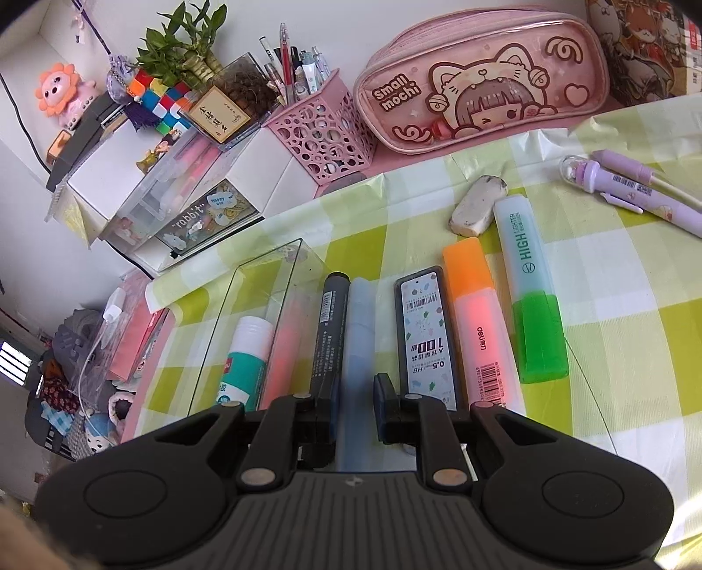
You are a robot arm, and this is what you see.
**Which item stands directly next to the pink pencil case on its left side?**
A pink lattice basket holding pens stands next to the pencil case on its left.

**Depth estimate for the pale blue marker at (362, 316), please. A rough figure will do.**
0.18 m.

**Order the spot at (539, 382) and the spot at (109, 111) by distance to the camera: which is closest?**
The spot at (539, 382).

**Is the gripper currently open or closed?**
The gripper is open, with a gap between its two black jaws.

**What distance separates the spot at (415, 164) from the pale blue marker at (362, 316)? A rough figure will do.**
0.14 m.

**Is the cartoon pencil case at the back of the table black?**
No, the cartoon pencil case is pink.

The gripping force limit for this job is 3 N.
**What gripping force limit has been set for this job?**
The gripping force limit for this job is 3 N.

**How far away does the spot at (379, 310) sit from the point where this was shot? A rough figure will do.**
0.20 m.

